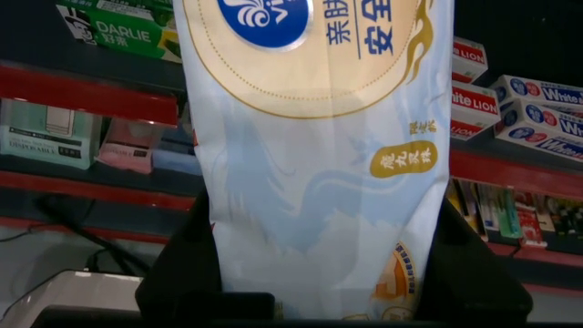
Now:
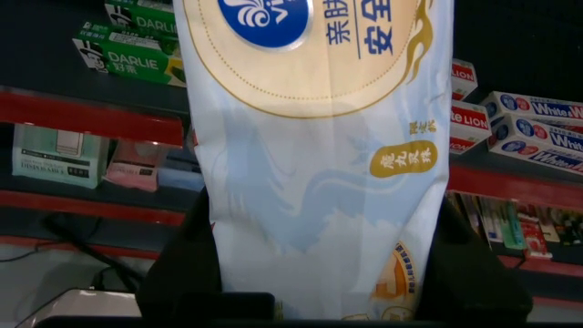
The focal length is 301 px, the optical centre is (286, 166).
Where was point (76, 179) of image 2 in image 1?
[67, 160]
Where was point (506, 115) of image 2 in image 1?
[516, 100]
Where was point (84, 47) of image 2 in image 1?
[69, 15]
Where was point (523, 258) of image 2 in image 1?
[518, 246]
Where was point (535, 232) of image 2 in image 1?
[531, 221]
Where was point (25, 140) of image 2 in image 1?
[12, 118]
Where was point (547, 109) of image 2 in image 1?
[558, 95]
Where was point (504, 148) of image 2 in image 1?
[511, 135]
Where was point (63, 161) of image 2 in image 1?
[53, 141]
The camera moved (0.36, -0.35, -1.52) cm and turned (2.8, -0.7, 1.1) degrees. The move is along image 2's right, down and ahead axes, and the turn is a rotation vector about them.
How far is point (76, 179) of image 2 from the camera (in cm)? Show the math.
Match in image 1: (67, 160)
Lens distortion: small
Corrected for the turn = (67, 160) rotated by (-2.8, 0.7, -1.1) degrees = (73, 179)
Disparity in x = 73 - 76 = -3 px, too small to triangulate
Depth ~ 68.9 cm
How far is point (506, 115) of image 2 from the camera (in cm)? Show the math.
Match in image 1: (516, 100)
Lens distortion: small
Corrected for the turn = (516, 100) rotated by (-2.8, 0.7, -1.1) degrees = (518, 110)
Disparity in x = 518 - 506 = 12 px
Pixels from centre = 518 - 286 = 232 px
Depth = (focal length * move right - pixels from centre * move ahead) / disparity = (301 * 0.36 - 232 * (-1.52)) / 12 = (108.36 - (-352.64)) / 12 = 461 / 12 = 38.4 cm
